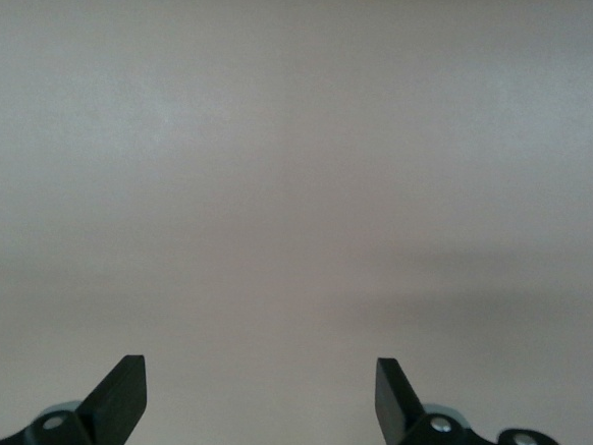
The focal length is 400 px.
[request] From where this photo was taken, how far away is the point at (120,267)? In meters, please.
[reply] 0.579 m
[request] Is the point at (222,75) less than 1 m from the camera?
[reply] yes
